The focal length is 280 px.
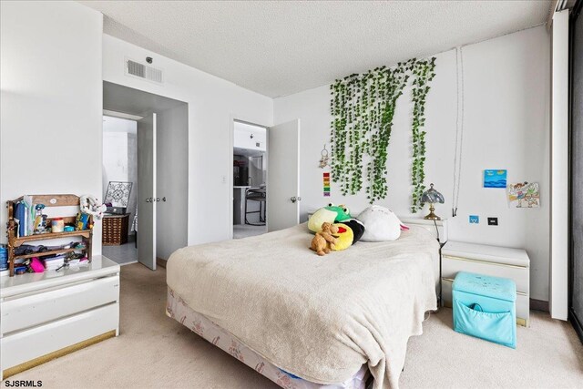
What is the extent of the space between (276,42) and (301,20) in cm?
44

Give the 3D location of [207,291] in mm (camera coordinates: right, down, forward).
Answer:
(-536, 620, 1760)

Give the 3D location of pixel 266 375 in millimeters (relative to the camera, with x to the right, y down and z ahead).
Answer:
(-134, 970, 1480)

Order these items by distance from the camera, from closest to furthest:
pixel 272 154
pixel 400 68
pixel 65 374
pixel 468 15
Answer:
pixel 65 374
pixel 468 15
pixel 400 68
pixel 272 154

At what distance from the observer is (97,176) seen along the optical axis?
7.99 ft

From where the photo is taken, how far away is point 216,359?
6.12ft

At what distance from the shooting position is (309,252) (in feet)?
6.98

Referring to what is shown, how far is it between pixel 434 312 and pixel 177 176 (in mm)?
3397

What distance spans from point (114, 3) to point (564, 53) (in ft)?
12.1

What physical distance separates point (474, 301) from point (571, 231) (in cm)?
104

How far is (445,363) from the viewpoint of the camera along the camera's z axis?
1.81 m

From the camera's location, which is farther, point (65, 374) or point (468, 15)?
point (468, 15)

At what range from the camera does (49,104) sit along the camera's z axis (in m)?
2.17

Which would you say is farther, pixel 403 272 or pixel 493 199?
pixel 493 199

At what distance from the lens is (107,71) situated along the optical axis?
9.13 feet

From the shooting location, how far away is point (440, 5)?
2266mm

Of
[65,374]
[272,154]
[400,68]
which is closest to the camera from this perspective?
[65,374]

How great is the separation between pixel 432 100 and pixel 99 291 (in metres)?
3.64

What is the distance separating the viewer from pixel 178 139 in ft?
12.2

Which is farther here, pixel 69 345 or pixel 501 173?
pixel 501 173

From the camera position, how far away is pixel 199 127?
3645 millimetres

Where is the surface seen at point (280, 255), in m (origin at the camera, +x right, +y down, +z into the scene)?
(-0.08, 0.44, 2.01)

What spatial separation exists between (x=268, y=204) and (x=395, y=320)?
3.27m
